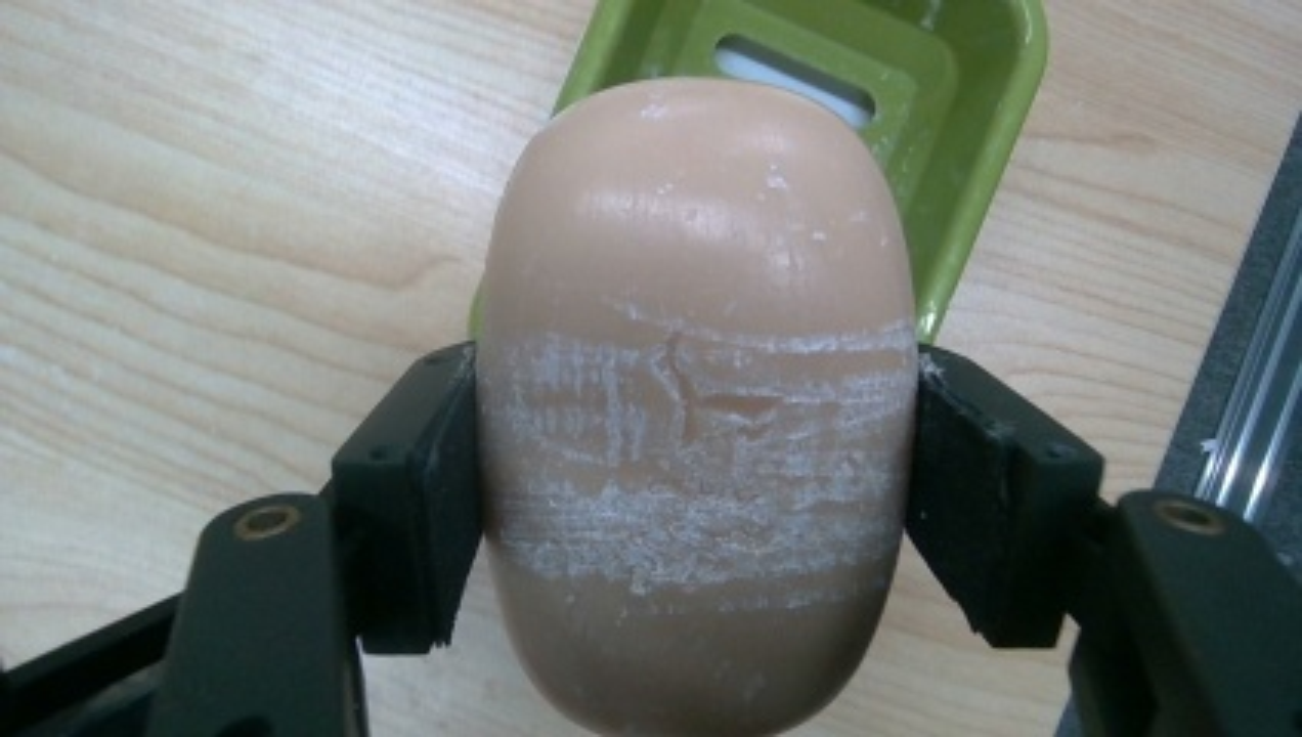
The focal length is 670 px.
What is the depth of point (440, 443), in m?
0.07
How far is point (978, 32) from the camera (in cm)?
14.6
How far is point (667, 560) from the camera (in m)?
0.07
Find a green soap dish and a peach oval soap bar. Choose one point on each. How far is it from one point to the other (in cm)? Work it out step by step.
Green soap dish: pixel (925, 69), depth ≈ 15.8 cm
Peach oval soap bar: pixel (698, 370), depth ≈ 6.4 cm
Gap across the image ≈ 9.4 cm
Depth gap = 15.8 - 6.4 = 9.4 cm
Straight-line distance = √(gap across the image² + depth gap²) = √(9.4² + 9.4²) = 13.3 cm
